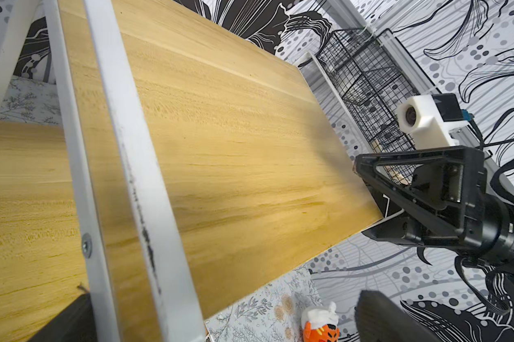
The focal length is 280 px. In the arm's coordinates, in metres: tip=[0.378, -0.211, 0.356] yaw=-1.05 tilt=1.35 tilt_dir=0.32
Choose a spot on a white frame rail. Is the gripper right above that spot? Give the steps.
White frame rail: pixel (125, 156)
Going straight down, the gripper lands at: (200, 314)
Error right in the picture ~ -0.051 m
Error up in the picture ~ 0.024 m
Picture right, in the arm's axes = (cos(yaw), sin(yaw)) = (cos(-1.05), sin(-1.05)) = (0.498, -0.867)
Picture up, in the arm's axes = (-sin(yaw), cos(yaw)) = (0.867, 0.498)
Move = error right * picture right + error up * picture up = -0.051 * (0.498, -0.867) + 0.024 * (0.867, 0.498) = (-0.005, 0.056) m
Goal = tip + move = (0.378, -0.211) + (-0.005, 0.056) = (0.373, -0.155) m
Length of the move = sqrt((-0.005)**2 + 0.056**2) = 0.056 m
Lined up (within 0.02 m)? 0.056 >= 0.02, so no
